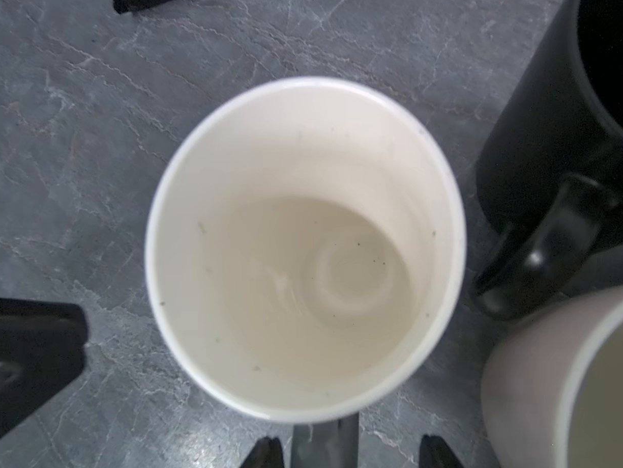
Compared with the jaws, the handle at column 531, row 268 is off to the right.
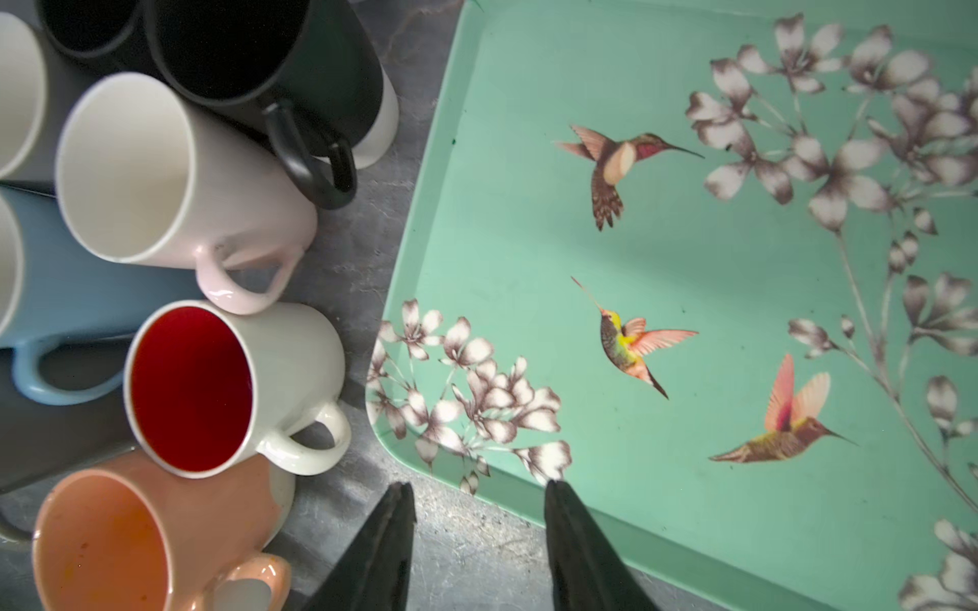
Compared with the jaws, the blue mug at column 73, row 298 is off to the left.
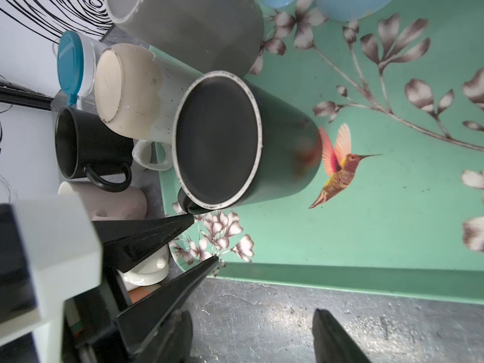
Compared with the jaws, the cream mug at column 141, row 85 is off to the left.
